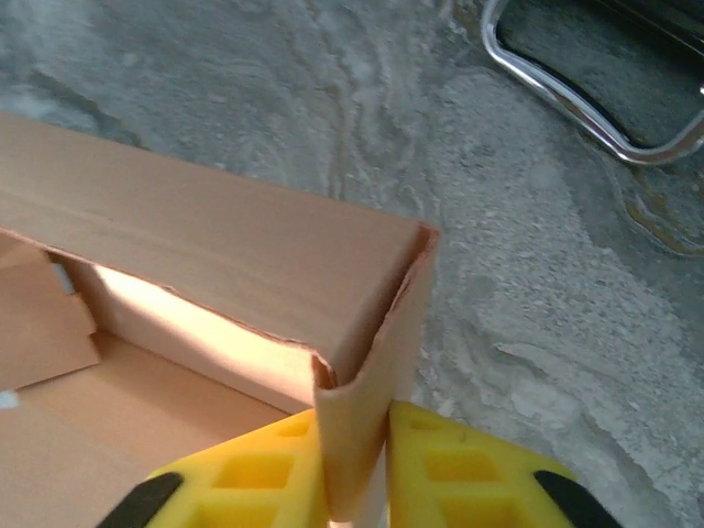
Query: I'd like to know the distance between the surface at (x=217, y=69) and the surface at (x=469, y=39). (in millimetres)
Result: around 143 mm
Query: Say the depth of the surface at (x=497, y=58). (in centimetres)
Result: around 19.0 cm
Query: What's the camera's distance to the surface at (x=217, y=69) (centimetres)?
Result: around 25.0 cm
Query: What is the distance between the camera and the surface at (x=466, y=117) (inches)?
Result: around 7.8 in
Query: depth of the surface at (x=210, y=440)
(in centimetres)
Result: around 15.1 cm
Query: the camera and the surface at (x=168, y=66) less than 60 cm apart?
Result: yes
